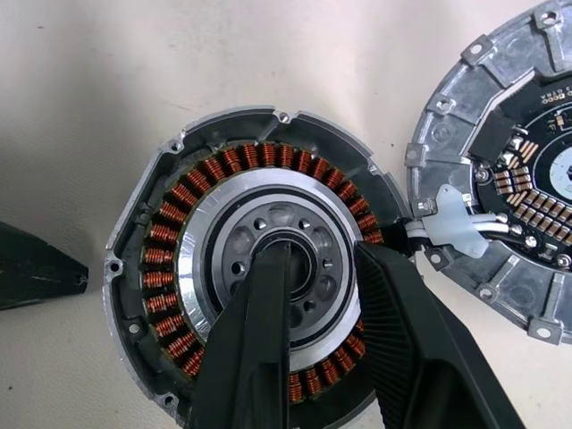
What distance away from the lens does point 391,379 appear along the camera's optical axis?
0.069 metres

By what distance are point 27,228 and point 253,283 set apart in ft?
0.246

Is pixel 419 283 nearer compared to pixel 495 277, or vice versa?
pixel 419 283

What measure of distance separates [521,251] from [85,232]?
0.132 meters

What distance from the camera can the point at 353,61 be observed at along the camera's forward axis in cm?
15.1

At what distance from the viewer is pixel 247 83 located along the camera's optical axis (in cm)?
13.3

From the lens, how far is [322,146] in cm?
11.4

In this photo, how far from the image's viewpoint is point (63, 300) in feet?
0.333

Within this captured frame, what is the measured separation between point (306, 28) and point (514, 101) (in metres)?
0.084

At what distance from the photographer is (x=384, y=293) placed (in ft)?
0.240

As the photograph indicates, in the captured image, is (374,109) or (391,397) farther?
(374,109)

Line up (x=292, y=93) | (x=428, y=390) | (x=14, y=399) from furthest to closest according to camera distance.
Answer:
(x=292, y=93), (x=14, y=399), (x=428, y=390)

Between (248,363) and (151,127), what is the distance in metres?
0.091

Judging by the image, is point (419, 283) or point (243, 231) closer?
point (419, 283)

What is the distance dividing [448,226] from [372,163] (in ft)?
0.101

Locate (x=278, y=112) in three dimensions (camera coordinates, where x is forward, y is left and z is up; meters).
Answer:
(0.106, 0.001, 0.030)

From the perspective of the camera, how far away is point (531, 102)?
107 mm

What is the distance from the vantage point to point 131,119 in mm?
118

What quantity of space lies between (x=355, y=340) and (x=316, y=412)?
0.075 ft

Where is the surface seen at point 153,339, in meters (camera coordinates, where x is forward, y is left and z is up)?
(0.093, 0.034, -0.033)

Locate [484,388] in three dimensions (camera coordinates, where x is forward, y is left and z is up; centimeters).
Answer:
(5.6, -3.2, -2.8)

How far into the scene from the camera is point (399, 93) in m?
0.155

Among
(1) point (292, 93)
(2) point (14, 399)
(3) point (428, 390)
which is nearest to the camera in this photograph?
(3) point (428, 390)
